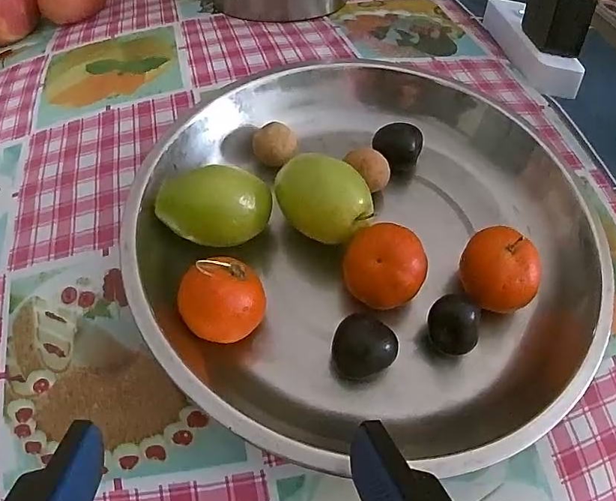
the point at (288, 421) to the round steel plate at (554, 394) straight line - 4.2 inches
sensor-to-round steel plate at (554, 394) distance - 6.1 inches
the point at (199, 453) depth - 6.7 inches
